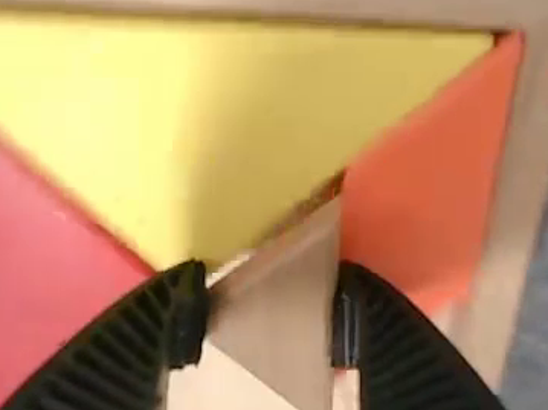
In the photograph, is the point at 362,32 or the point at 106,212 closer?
the point at 362,32

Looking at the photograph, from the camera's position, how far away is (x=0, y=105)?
126 millimetres

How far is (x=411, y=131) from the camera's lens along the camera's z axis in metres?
0.118

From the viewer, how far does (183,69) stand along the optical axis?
120 mm

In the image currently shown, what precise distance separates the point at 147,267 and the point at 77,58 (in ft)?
0.144

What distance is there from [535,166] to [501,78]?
0.059 feet

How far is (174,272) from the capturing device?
4.78 inches

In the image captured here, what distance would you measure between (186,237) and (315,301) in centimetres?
3.1

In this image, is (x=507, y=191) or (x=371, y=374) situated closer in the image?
(x=371, y=374)

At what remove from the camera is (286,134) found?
0.405ft

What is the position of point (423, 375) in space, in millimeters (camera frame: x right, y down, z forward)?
(22, 25, 99)

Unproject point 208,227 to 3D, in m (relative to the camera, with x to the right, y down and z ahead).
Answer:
(-0.013, 0.004, 0.134)

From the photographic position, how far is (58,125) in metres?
0.127

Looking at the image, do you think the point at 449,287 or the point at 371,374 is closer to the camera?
the point at 371,374

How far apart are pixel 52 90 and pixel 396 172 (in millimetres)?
63

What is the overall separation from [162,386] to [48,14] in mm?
66

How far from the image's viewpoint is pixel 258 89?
120 millimetres

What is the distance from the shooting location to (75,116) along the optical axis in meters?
0.126

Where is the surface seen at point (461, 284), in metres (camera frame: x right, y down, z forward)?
(0.036, 0.015, 0.133)

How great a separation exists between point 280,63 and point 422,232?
0.041m

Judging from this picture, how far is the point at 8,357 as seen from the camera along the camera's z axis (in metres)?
0.152
